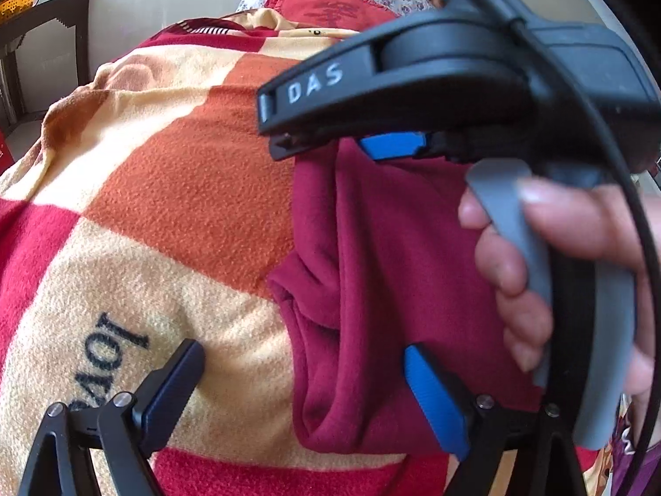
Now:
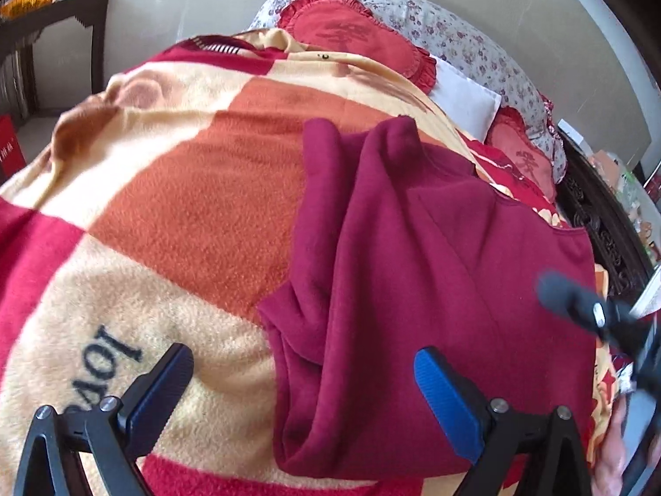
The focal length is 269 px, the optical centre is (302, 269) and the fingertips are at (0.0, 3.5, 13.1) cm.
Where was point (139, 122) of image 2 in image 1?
[130, 104]
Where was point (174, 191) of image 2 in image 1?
[172, 166]
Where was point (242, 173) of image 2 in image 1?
[241, 145]
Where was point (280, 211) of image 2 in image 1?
[284, 181]
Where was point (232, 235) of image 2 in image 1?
[236, 207]
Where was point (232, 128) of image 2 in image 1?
[228, 102]
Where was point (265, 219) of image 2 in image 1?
[269, 189]
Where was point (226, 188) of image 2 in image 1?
[227, 161]
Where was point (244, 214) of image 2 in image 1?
[247, 185]
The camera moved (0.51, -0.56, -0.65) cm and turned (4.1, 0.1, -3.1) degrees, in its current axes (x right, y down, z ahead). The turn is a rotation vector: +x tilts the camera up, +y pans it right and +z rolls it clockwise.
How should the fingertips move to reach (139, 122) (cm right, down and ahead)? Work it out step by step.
Same point in image 1: (130, 104)
Lens distortion: too large to triangulate
Depth by eye ~ 16.6 cm
Right of the camera ~ -13.3 cm
Down from the camera ~ -12.0 cm
Offset = (right, down, depth) - fingertips = (-13.3, -12.0, 16.6) - (0.0, 3.5, 13.1) = (-13.3, -15.5, 3.5) cm
Would closing now pinch that exact spot? no
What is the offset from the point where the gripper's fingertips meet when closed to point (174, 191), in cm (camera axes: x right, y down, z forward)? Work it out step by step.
Same point in image 1: (172, 166)
Lens distortion: too large to triangulate
Depth by eye ~ 13.9 cm
Right of the camera ~ -7.4 cm
Down from the camera ~ -4.5 cm
Offset = (right, down, depth) - fingertips = (-7.4, -4.5, 13.9) - (0.0, 3.5, 13.1) = (-7.4, -8.0, 0.8) cm
Would closing now pinch that exact spot? no
